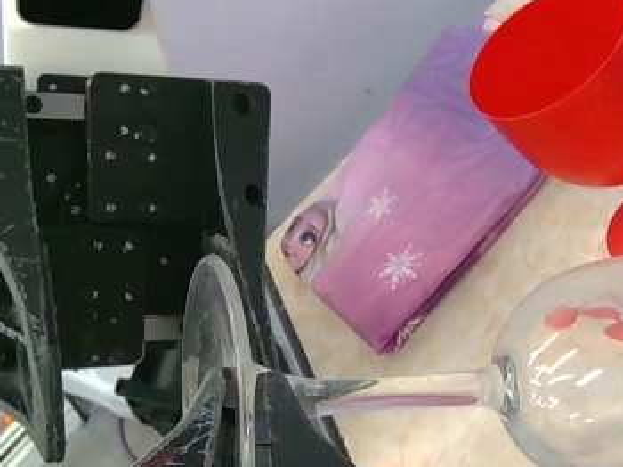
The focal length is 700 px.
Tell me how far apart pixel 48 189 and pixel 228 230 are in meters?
0.06

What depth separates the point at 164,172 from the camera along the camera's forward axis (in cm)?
23.5

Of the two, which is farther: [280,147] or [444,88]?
[280,147]

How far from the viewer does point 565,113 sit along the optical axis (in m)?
0.33

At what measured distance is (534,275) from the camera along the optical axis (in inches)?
19.41

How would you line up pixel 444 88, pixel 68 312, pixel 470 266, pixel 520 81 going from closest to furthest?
pixel 68 312 < pixel 520 81 < pixel 470 266 < pixel 444 88

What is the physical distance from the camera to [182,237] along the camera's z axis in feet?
0.80

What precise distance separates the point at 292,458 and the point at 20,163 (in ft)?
0.47

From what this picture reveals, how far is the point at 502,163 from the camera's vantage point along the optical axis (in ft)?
1.78

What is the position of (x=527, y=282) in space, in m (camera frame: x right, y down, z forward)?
(0.150, 0.035, 0.494)

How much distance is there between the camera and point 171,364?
18.87 inches

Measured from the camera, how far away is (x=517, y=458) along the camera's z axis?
42.5 centimetres

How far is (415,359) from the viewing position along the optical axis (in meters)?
0.53

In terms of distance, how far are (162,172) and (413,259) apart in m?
0.35

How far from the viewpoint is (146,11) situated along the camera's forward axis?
0.25m

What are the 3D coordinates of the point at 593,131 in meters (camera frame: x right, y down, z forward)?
(0.132, -0.048, 0.339)

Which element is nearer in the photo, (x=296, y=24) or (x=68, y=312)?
(x=68, y=312)

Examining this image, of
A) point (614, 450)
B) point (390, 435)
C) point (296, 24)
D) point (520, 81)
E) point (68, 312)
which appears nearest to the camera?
point (614, 450)

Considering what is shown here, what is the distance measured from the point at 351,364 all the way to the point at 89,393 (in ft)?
0.69

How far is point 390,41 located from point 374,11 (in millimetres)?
38

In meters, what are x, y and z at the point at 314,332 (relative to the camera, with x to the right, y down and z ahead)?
(0.002, 0.089, 0.626)

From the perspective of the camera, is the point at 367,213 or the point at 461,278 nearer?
the point at 461,278

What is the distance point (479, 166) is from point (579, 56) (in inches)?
7.17
